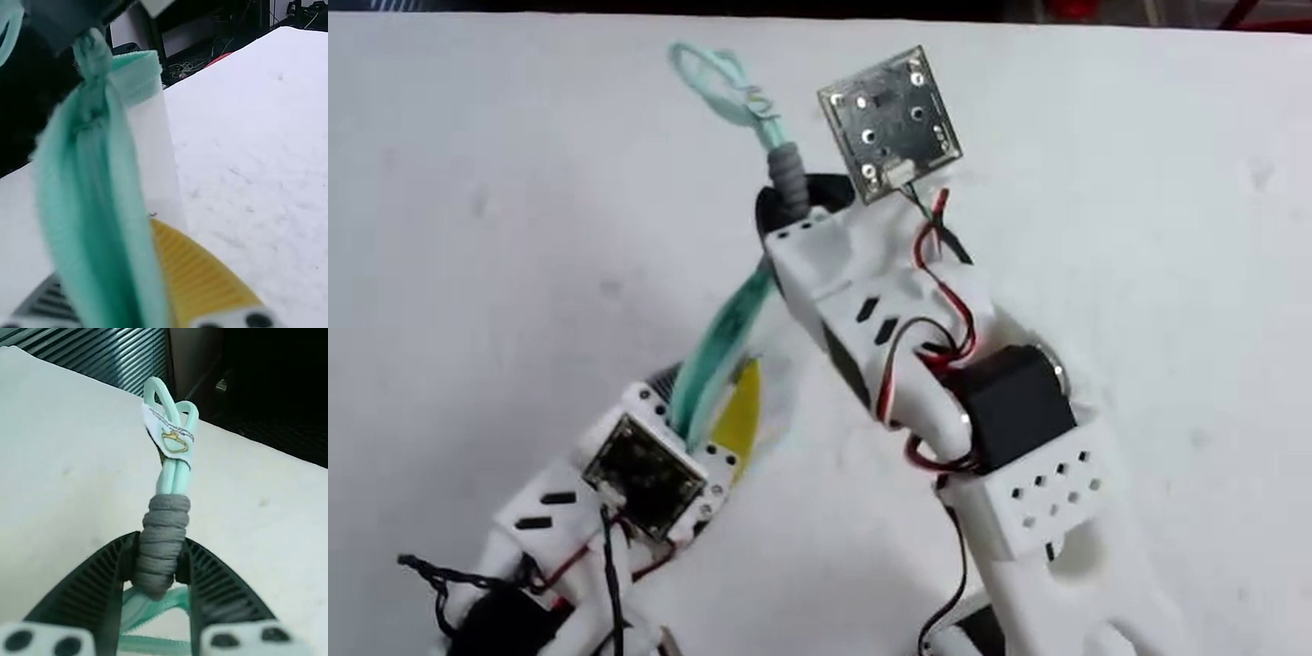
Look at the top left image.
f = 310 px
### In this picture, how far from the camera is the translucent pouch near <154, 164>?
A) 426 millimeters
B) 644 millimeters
A

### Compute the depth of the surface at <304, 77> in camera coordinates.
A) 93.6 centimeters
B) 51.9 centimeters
B

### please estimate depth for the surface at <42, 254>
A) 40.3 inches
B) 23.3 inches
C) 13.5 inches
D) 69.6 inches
C

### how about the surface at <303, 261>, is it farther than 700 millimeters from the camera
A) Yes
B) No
B

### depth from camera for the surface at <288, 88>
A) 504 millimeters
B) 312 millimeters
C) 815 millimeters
A

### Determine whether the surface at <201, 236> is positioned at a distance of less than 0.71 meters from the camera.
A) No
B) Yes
B

